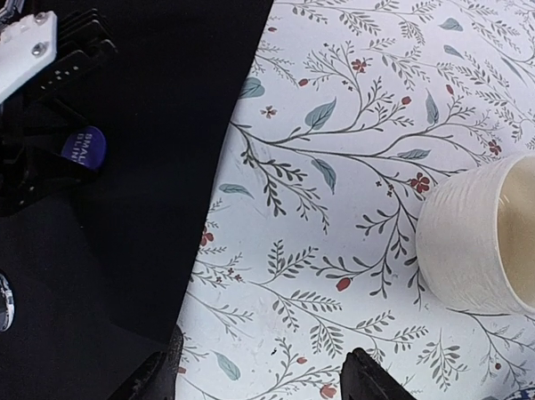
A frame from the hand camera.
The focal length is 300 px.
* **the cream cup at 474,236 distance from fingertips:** 0.124 m
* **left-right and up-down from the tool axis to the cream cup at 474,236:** right: 0.112 m; up: 0.022 m
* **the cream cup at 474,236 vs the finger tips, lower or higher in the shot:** higher
